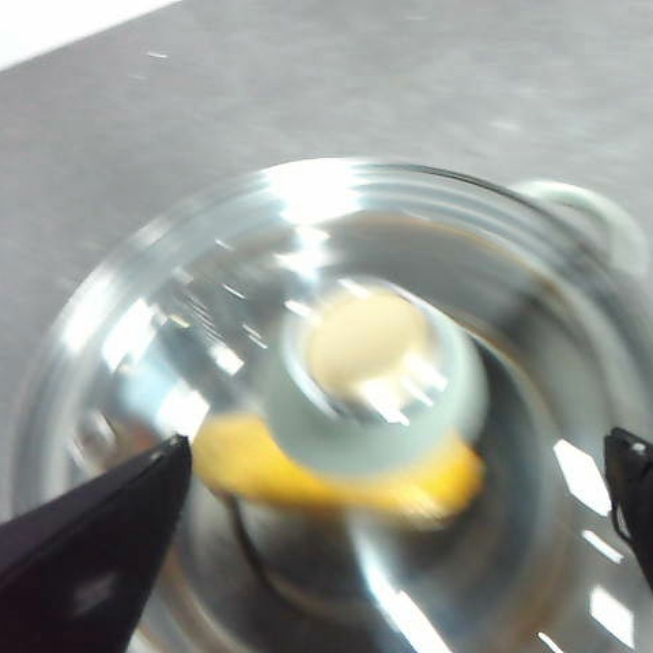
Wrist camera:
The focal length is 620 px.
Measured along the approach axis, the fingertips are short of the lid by 5.4 cm.
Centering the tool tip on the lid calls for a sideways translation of 0.6 cm to the right.
